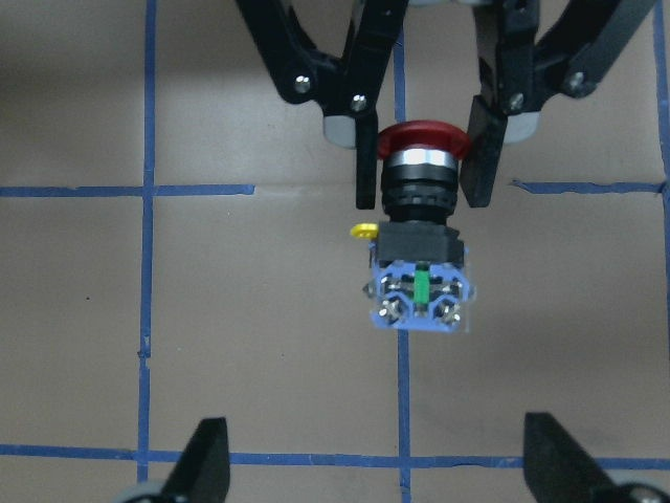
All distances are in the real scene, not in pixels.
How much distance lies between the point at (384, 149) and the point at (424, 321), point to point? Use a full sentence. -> The distance of the point at (384, 149) from the point at (424, 321) is about 6.9 cm.
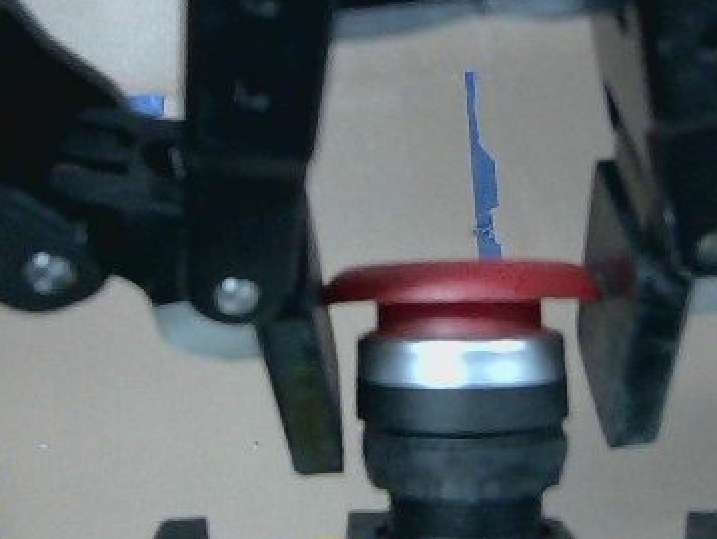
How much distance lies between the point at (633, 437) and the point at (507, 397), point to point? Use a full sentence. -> The distance of the point at (633, 437) from the point at (507, 397) is about 2.7 cm.
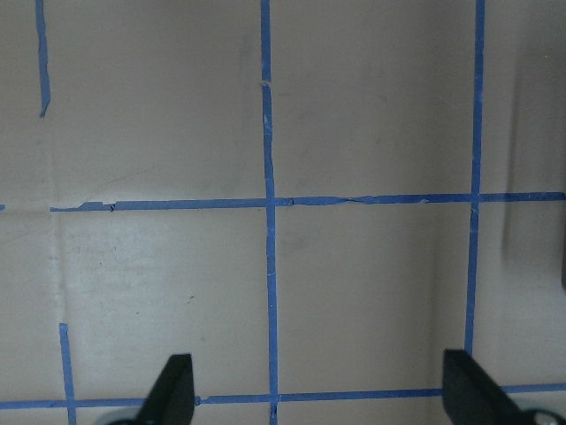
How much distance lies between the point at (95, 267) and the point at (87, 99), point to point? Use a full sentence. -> The distance of the point at (95, 267) from the point at (87, 99) is about 19.0 cm.
